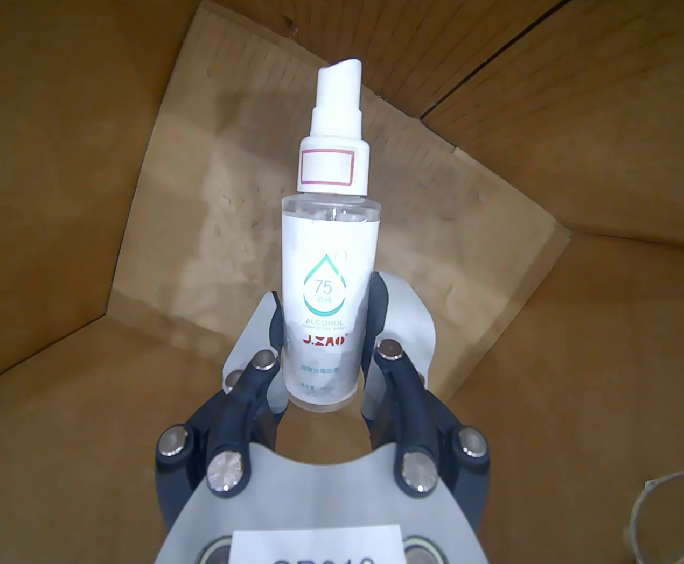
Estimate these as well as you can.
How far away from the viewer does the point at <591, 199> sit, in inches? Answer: approx. 5.4 in
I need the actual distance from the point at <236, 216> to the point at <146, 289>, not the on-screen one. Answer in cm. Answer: approx. 8.7 cm
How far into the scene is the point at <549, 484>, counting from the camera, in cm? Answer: approx. 14.3 cm
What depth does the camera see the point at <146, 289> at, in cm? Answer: approx. 18.3 cm
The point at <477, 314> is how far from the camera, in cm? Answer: approx. 20.9 cm
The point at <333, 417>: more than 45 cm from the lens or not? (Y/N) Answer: N
